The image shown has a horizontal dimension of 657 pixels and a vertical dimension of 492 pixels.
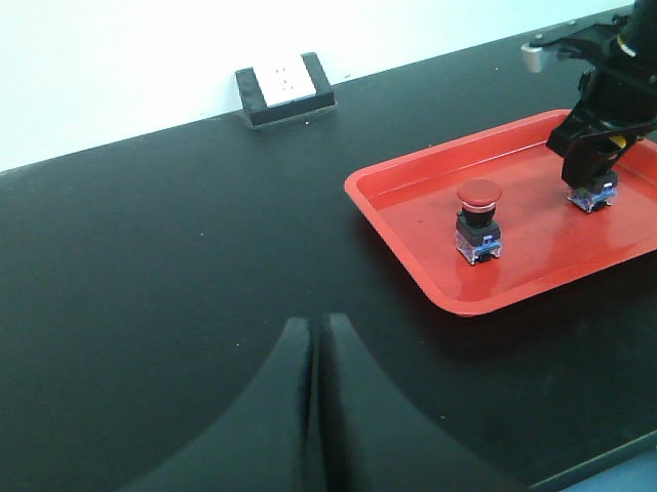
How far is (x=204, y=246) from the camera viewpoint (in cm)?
58.4

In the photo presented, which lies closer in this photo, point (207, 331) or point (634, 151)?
point (207, 331)

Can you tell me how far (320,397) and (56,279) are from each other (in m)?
0.54

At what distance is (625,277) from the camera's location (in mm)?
450

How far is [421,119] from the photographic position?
767 millimetres

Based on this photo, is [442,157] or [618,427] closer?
[618,427]

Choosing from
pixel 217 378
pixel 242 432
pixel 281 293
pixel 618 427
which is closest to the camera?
pixel 242 432

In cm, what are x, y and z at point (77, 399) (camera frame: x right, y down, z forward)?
(-20.2, 14.9, 43.2)

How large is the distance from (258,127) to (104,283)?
0.38 metres

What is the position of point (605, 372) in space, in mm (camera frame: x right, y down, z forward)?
(212, 111, 380)

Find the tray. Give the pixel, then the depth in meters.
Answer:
(412, 231), 0.545 meters

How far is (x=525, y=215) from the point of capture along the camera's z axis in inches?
21.07

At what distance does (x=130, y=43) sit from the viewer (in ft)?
2.62

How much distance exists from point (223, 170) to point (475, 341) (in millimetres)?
443

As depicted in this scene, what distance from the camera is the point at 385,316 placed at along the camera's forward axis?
0.45 meters

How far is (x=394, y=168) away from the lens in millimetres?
606

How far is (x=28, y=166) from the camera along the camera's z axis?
0.84 meters

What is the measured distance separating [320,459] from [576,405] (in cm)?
18.4
